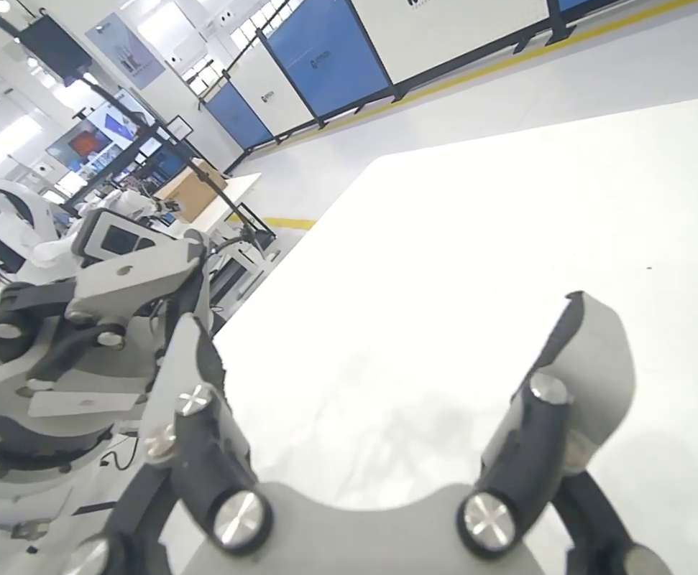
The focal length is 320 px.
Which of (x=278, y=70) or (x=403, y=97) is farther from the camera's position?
(x=278, y=70)

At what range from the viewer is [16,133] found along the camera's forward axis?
4.113 metres

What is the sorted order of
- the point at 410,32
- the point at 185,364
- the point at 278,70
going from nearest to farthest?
1. the point at 185,364
2. the point at 410,32
3. the point at 278,70

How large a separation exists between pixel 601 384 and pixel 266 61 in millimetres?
4505

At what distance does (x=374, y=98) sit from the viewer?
3236 millimetres

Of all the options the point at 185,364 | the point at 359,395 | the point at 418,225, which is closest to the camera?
the point at 185,364

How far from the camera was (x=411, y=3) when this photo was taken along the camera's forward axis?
2.374 m

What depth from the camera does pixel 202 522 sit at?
6.6cm

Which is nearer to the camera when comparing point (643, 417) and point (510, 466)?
point (510, 466)

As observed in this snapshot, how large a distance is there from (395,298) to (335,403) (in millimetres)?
140

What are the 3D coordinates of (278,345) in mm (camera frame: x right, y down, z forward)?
(-99, 87, 489)

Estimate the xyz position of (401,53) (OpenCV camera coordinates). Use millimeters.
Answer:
(466, -1972, 2709)

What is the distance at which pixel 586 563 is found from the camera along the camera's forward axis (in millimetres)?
63

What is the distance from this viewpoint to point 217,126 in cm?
479.3

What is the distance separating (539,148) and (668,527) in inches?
16.11

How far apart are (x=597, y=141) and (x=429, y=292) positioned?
26.0cm

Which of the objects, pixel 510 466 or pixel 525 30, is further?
pixel 525 30

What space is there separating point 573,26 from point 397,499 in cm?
278.1

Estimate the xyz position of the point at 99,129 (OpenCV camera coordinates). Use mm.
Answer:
(-2738, -1765, 4060)

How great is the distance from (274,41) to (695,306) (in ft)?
13.766

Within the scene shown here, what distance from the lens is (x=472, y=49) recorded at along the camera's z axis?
235.1 cm

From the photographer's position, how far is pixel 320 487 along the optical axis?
29.8 cm

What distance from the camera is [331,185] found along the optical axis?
267.1 cm
